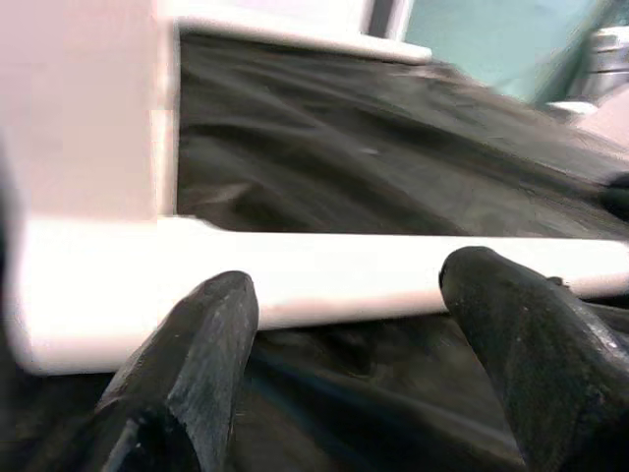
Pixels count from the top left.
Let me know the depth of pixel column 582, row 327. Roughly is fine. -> Roughly 0.06 metres
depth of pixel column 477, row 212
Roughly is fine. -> Roughly 0.23 metres
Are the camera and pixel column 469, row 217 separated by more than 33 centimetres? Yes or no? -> No
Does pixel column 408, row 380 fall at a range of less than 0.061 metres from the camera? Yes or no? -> No
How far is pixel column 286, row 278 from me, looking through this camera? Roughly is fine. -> Roughly 0.12 metres
